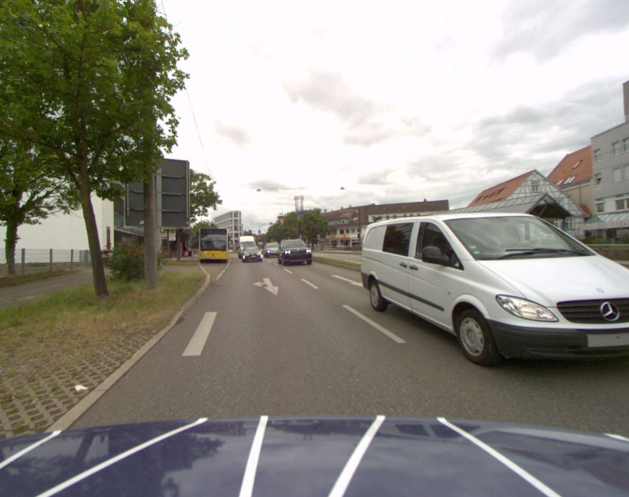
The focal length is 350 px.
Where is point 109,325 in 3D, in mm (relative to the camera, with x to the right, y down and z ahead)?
(-3917, 1465, 6077)

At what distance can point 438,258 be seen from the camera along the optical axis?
6399mm

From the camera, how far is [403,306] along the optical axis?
20.2 ft

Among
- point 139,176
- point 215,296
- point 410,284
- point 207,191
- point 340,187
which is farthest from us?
point 340,187

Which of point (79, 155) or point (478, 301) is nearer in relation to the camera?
point (478, 301)

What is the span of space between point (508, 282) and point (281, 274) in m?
13.7

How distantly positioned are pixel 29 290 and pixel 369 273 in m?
11.4

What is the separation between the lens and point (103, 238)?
84.0 ft

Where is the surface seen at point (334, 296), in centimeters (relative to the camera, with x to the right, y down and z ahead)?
(50, 139, 1033)

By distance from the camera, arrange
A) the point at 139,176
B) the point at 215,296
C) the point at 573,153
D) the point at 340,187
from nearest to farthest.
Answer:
the point at 139,176
the point at 215,296
the point at 340,187
the point at 573,153

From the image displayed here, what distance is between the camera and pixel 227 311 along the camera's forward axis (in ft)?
27.2

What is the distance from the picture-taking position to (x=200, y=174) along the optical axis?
26536 millimetres

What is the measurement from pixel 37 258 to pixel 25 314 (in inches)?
932

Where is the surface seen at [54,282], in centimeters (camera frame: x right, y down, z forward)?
(-1086, 142, 1293)

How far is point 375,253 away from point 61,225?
2837cm

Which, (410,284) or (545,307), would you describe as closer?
(545,307)

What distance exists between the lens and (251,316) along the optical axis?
25.3 feet

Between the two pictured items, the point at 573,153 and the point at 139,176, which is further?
the point at 573,153

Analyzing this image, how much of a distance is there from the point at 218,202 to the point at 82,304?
20567mm

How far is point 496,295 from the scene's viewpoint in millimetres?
4454

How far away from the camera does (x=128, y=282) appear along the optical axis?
11.3 m

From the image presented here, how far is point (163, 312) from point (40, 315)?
8.26ft

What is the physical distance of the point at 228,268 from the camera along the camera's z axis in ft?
75.7
